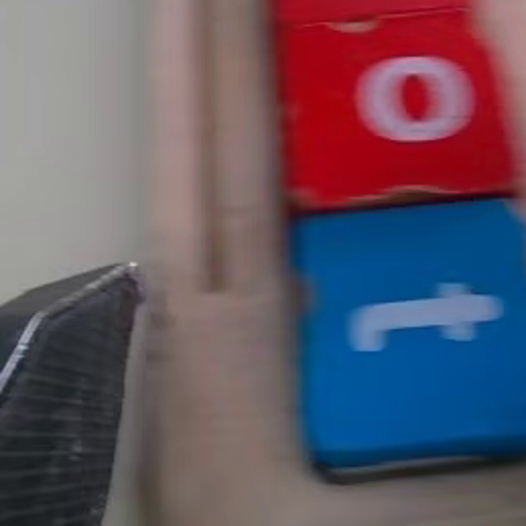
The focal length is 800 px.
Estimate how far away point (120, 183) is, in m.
0.118
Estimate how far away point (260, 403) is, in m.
0.100
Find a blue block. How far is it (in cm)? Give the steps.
Pixel: (429, 336)
Edges: (423, 205), (442, 456)
Size in the image = sqrt((442 - 423)**2 + (456 - 205)**2) = 252 px
Actual size ~ 3.2 cm
Distance from the camera = focal length * actual size / size in the image = 800 * 3.2 / 252 = 10.2 cm
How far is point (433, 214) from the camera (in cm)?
10.6
